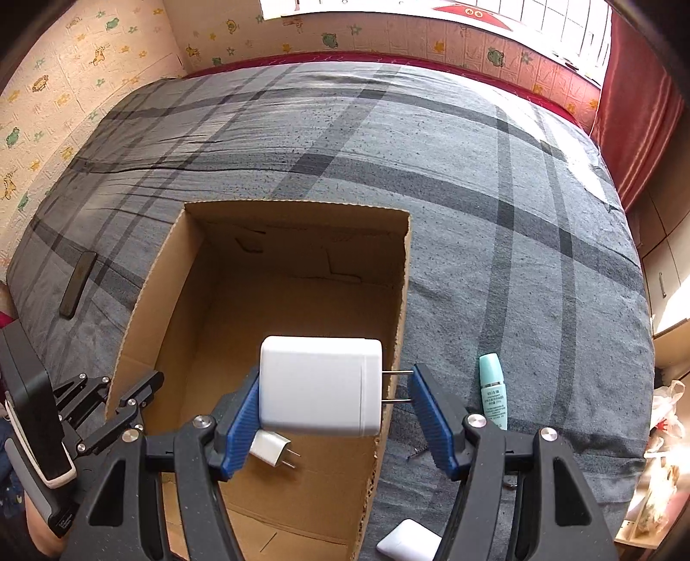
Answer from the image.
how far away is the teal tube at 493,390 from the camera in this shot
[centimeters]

21.2

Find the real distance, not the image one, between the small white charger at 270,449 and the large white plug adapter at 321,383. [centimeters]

15.3

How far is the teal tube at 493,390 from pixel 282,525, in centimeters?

24.7

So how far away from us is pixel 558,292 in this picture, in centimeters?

26.1

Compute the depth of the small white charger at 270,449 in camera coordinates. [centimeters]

20.1

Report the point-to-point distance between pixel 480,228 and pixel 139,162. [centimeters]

80.0

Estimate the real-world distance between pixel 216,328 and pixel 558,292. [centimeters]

43.1

